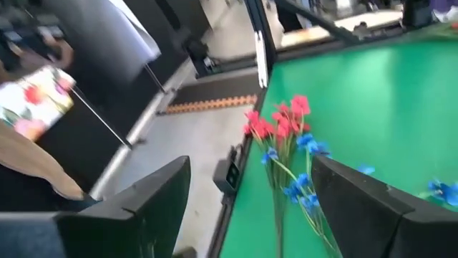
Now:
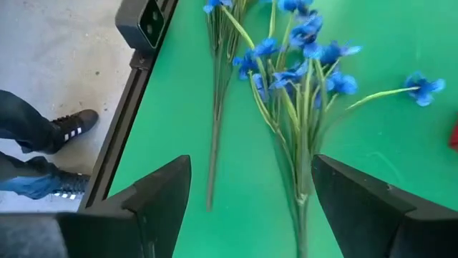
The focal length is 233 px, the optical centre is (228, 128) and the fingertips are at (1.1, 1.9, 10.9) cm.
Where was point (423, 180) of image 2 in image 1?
out of view
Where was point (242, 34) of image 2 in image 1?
[287, 172]
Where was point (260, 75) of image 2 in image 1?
[304, 198]
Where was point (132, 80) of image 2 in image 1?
[222, 213]
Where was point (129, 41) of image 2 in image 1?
[220, 188]
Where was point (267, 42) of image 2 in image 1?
[302, 175]
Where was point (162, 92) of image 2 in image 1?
[242, 218]
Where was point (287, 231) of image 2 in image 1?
out of view
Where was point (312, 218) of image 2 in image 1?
out of view
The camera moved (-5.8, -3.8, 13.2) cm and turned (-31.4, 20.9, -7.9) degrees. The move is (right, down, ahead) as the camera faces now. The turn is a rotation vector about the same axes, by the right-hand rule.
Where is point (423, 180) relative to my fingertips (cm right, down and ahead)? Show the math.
In image 1: out of view, so can't triangulate
Depth ≈ 22.9 cm
Right of the camera ≈ 19.4 cm
Down from the camera ≈ 5.1 cm
From the fingertips = (right, down, depth) - fingertips = (19.4, 5.1, 22.9) - (1.1, 1.9, 10.9) = (18.3, 3.2, 12.0) cm
Between the fingers? no
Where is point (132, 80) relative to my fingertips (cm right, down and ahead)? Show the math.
In image 1: (222, 213)
Lens distortion: small
Without the rotation = (222, 213) rotated by (31.4, -20.9, 7.9) degrees = (129, 74)
Disparity in y = 74 - 80 = -6 px, too small to triangulate
Depth ≈ 26.2 cm
Right of the camera = (x - centre x) * depth / focal length = (132 - 228) * 26.2 / 233 = -10.8 cm
Down from the camera = (y - centre y) * depth / focal length = (80 - 128) * 26.2 / 233 = -5.4 cm
From the fingertips = (right, down, depth) - fingertips = (-10.8, -5.4, 26.2) - (1.1, 1.9, 10.9) = (-11.9, -7.3, 15.3) cm
Between the fingers? no
